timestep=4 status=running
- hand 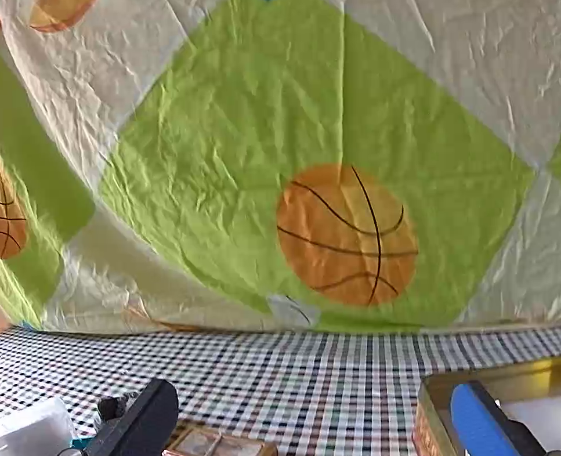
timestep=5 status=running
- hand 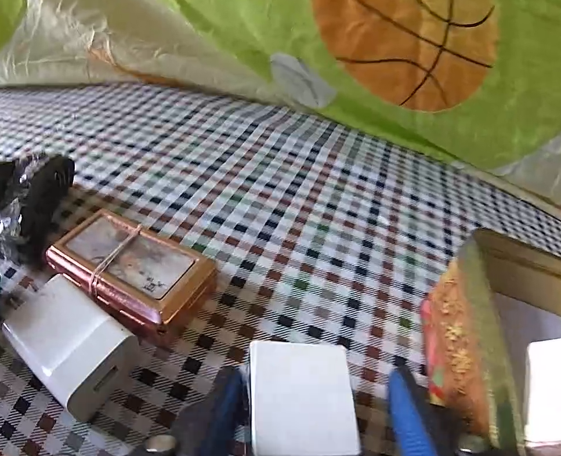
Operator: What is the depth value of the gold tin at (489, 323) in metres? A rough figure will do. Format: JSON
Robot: {"result_m": 0.11}
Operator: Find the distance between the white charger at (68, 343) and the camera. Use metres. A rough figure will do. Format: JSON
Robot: {"result_m": 0.10}
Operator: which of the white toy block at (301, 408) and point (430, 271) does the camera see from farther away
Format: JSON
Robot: {"result": "point (430, 271)"}
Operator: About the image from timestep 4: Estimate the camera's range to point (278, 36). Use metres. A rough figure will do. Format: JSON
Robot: {"result_m": 0.36}
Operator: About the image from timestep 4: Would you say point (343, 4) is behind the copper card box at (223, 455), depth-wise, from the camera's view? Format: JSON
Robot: {"result": true}
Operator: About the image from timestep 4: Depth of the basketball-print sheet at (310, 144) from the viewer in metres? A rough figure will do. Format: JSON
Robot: {"result_m": 0.37}
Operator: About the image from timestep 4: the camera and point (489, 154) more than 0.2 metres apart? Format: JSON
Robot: {"result": true}
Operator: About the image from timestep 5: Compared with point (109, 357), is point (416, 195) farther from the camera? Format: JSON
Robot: {"result": true}
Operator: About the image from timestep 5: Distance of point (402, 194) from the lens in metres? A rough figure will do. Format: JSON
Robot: {"result_m": 0.26}
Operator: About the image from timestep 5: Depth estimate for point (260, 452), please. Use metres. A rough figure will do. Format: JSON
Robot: {"result_m": 0.08}
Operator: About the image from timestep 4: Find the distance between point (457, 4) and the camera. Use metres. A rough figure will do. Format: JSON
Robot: {"result_m": 0.34}
